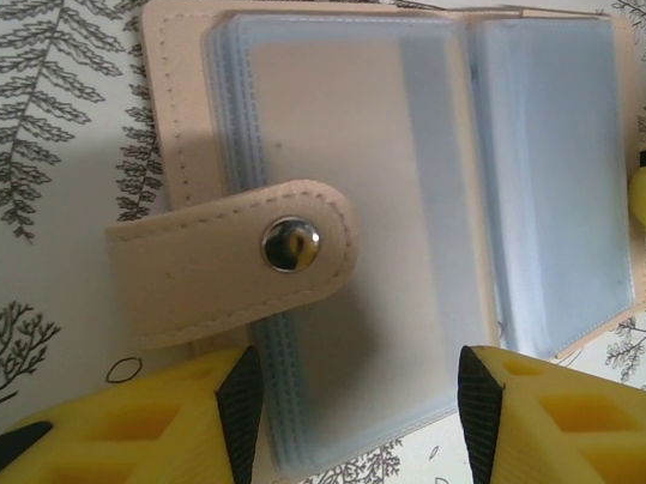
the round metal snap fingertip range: 1.2 inches.
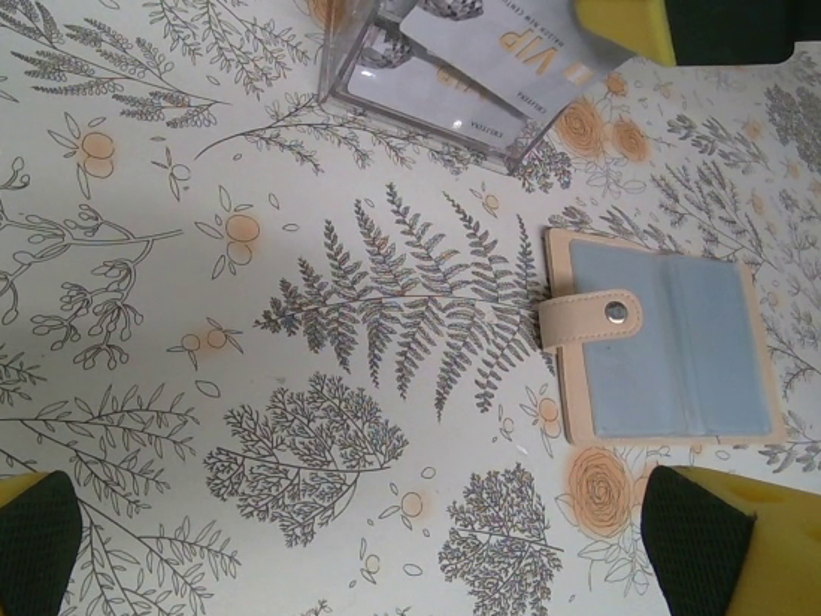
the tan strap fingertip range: 7.5 inches.
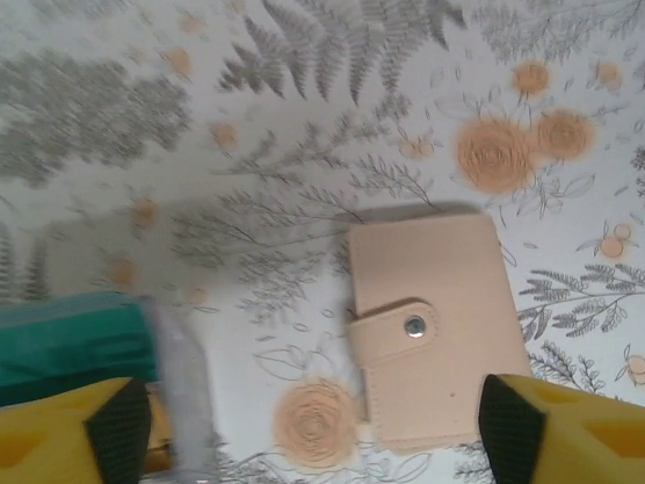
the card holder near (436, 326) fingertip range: 5.3 inches.
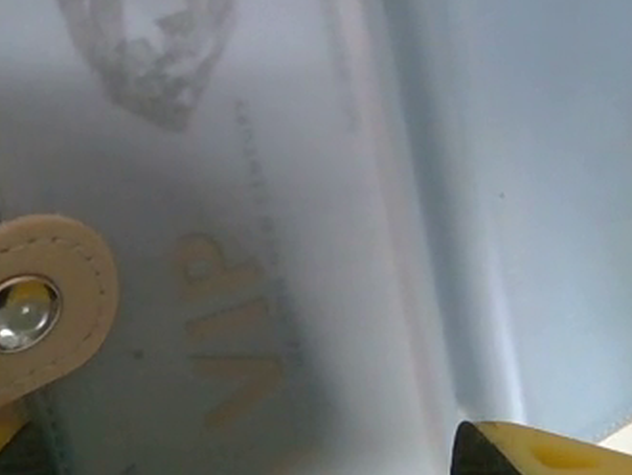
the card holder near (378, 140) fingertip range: 1.9 inches.
